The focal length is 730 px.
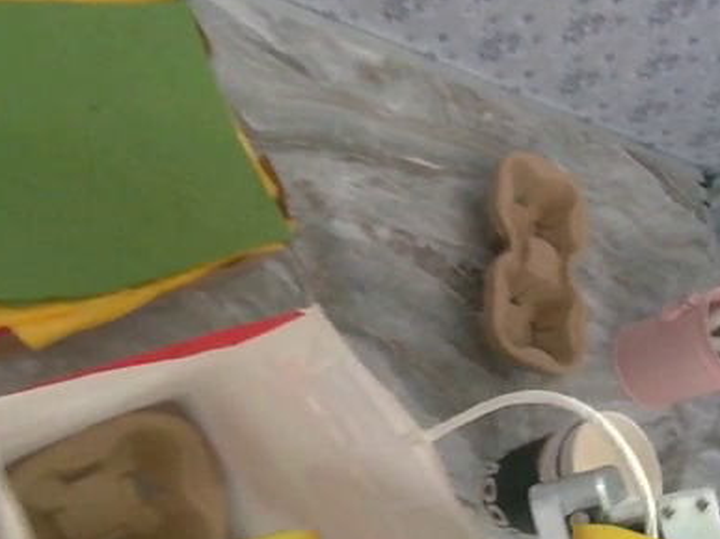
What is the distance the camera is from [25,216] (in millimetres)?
430

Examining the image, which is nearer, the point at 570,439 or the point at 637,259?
the point at 570,439

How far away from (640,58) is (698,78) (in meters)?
0.087

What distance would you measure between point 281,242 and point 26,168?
0.156 metres

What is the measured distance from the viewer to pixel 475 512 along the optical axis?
573 mm

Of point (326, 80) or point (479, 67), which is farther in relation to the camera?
point (479, 67)

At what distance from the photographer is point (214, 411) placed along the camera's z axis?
381mm

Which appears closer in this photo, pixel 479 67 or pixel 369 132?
pixel 369 132

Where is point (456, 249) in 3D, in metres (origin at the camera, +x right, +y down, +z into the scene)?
(0.089, -0.018, 0.666)

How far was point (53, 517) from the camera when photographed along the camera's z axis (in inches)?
15.60

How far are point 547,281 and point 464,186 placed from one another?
0.126m

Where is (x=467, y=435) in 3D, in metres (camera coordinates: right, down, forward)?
(0.090, 0.138, 0.597)

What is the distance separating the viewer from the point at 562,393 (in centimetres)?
66.8

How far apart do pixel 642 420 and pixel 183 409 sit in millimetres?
497

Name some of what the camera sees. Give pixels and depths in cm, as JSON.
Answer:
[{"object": "loose brown pulp tray", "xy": [536, 259], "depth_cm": 64.3}]

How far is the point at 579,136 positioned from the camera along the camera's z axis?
825mm

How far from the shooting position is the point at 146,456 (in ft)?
1.346

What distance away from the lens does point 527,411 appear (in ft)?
2.096
